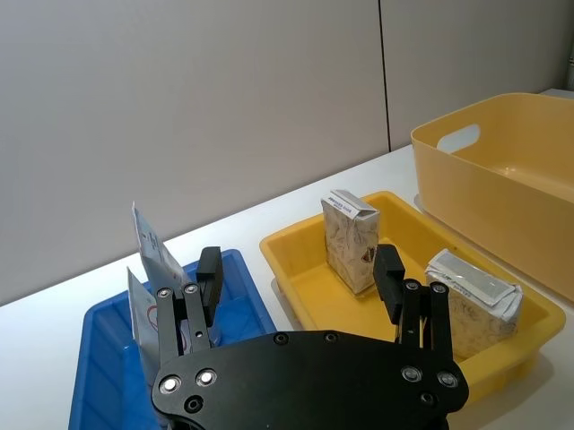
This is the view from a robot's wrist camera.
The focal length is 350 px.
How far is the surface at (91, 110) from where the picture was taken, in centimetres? 45.6 cm.
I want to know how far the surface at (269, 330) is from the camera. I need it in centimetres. 31.6 cm.
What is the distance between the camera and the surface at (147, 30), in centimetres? 44.6 cm.
